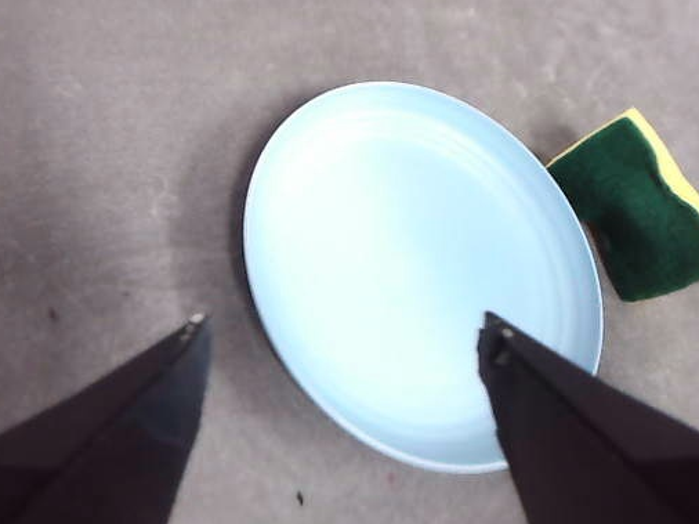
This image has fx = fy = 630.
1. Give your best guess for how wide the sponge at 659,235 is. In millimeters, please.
roughly 64 millimeters
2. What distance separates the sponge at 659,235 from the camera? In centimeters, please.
Roughly 35.8 centimeters.
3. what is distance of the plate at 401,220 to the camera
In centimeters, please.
34.2 centimeters.
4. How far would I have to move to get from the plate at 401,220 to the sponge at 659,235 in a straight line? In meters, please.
Roughly 0.149 meters.
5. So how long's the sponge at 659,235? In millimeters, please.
Best guess, 100 millimeters.
